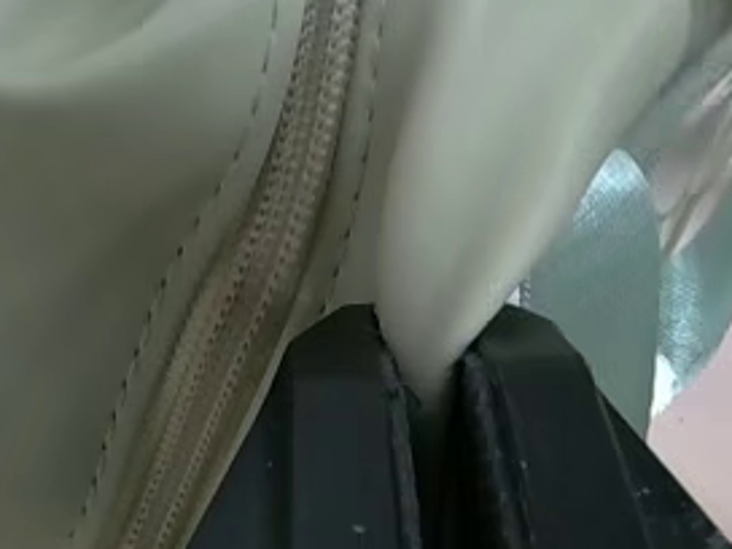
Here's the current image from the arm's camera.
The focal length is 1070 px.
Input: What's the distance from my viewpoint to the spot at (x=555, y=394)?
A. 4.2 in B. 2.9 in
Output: B
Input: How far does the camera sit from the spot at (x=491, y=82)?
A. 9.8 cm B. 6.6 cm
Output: A
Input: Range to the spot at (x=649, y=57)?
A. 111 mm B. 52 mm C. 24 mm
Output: A
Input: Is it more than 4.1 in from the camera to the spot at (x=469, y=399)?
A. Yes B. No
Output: B
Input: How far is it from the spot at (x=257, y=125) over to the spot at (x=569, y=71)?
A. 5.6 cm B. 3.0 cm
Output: B
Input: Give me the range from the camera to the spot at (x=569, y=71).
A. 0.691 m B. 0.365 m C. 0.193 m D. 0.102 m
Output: D
